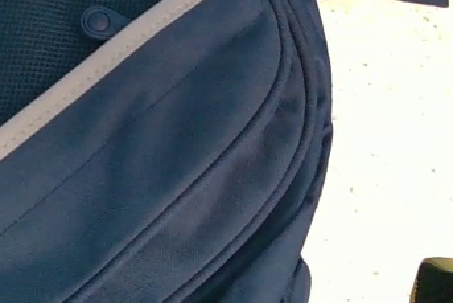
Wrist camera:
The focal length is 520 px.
1. Alignment to the fabric @ (4, 40), two components please: lateral and vertical. No need to be exact. Use a full sentence.
The horizontal and vertical correction to target the fabric @ (4, 40) is 2 in left and 0 in up.
2. Moving forward 9 in along where it's aimed, does the hand stay short of the fabric @ (4, 40)? Answer yes or no.
no
